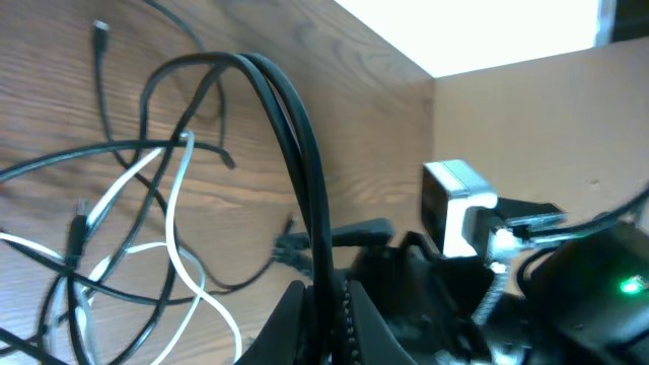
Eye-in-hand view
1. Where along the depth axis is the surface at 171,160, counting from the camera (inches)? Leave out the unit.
13.7
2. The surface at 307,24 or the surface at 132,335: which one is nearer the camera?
surface at 132,335
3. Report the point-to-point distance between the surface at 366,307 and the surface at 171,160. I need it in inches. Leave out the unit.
12.9
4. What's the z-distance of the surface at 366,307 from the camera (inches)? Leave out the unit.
2.9
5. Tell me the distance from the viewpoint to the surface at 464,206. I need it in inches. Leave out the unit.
6.4
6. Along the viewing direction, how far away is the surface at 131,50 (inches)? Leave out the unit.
12.3
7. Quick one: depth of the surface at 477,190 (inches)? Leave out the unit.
6.4
